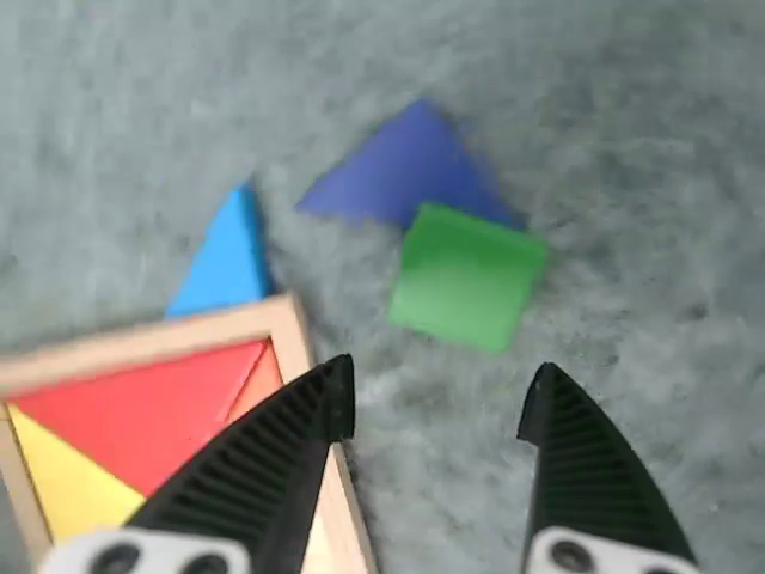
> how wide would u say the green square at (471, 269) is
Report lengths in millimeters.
36 mm.
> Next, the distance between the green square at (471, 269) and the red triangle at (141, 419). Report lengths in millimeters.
117 mm.
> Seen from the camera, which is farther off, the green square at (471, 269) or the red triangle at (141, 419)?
The red triangle.
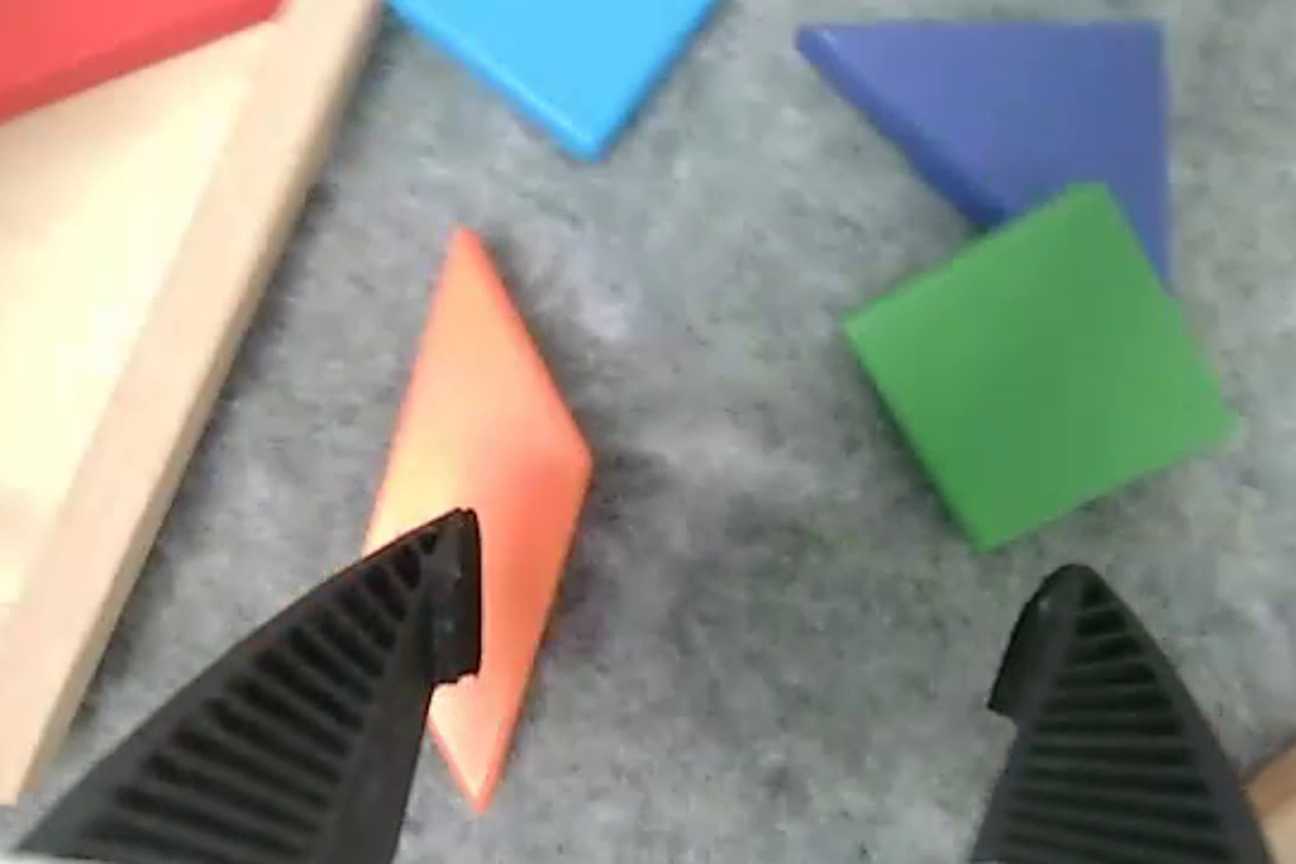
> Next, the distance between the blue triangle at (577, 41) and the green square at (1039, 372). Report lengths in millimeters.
74 mm.
